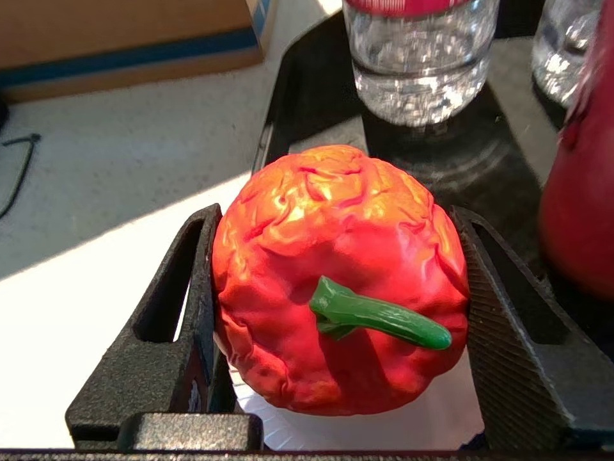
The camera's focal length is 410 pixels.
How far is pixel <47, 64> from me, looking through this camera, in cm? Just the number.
30.6
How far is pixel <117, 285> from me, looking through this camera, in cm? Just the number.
22.9
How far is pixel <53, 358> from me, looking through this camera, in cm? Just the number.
21.3
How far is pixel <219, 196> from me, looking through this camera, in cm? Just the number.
24.4
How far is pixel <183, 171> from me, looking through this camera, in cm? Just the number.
26.0
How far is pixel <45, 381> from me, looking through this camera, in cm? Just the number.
20.7
